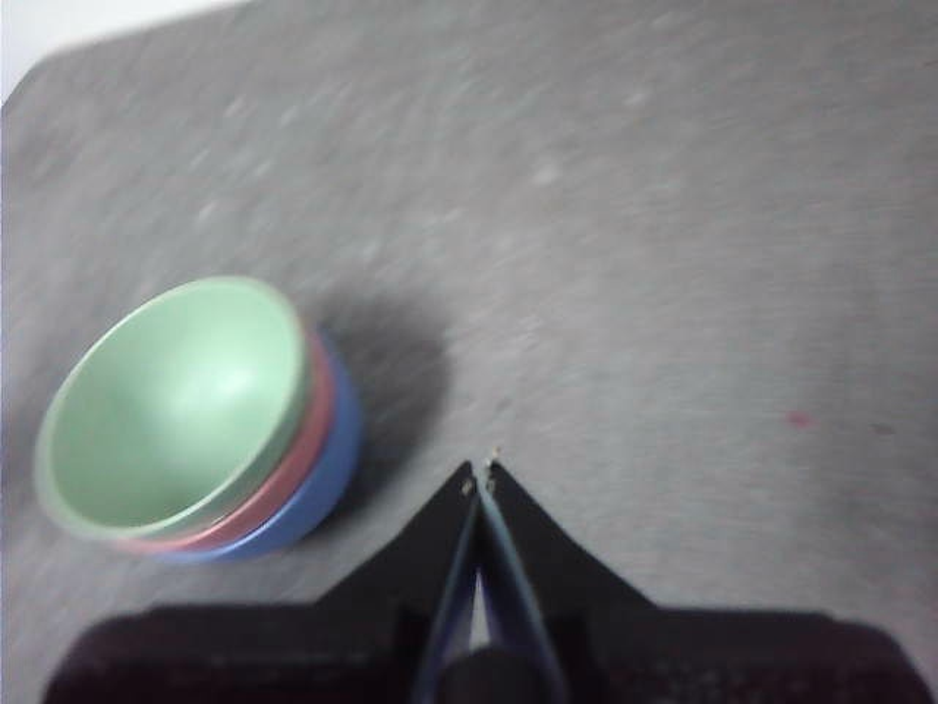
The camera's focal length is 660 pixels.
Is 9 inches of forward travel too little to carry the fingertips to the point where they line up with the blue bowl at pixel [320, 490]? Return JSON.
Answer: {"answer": false}
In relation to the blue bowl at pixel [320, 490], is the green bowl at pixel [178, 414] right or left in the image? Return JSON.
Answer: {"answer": "left"}
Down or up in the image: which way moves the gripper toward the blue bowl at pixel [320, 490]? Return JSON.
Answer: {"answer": "down"}
